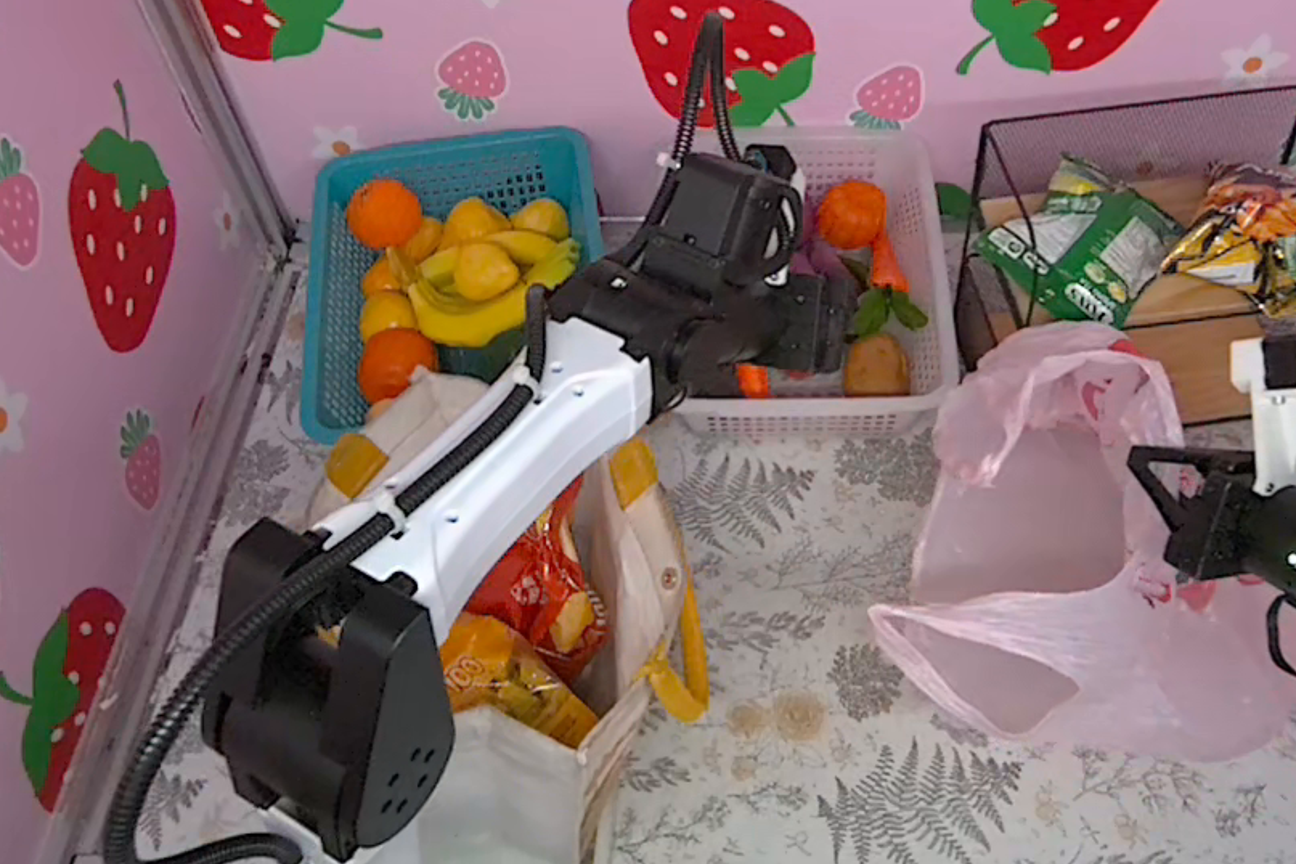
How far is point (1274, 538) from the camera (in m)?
0.656
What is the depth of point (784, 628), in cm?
95.7
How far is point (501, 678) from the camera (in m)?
0.786
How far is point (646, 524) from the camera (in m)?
0.790
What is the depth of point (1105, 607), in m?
0.718
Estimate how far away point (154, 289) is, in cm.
105.7
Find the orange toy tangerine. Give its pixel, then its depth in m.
(386, 214), 1.149 m
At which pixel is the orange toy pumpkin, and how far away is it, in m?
(853, 214), 1.170 m
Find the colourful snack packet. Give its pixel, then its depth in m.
(1290, 243), 0.924 m
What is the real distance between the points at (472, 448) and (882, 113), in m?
0.742
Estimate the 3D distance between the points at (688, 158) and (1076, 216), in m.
0.422
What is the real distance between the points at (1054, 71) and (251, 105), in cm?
78.9
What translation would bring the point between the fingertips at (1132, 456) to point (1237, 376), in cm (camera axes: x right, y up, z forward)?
3.7, 5.5, -7.8
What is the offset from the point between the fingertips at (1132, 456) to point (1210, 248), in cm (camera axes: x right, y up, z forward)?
10.4, 14.8, 14.4
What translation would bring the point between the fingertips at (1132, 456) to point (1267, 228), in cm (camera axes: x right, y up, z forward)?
14.7, 16.2, 14.0
